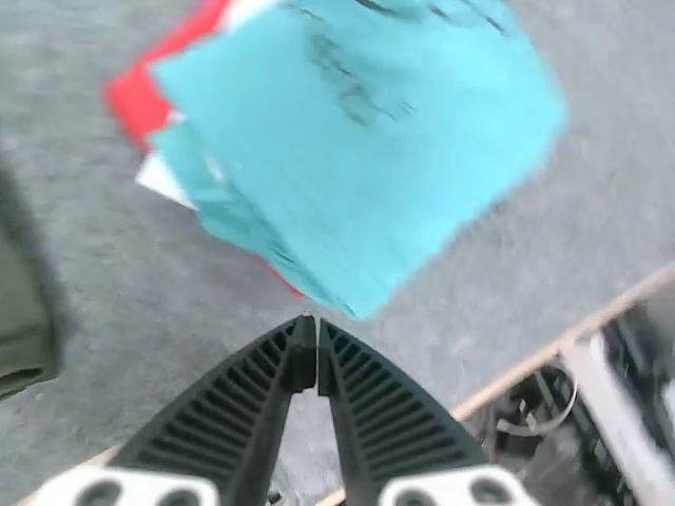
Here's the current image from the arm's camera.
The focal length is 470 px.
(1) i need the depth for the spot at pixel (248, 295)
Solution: 10.6 in.
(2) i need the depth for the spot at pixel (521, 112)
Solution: 8.8 in.
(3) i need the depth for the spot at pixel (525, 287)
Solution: 12.3 in.
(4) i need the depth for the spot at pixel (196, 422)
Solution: 3.5 in.
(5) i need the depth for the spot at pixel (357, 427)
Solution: 3.6 in.
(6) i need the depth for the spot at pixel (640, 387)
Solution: 37.3 in.
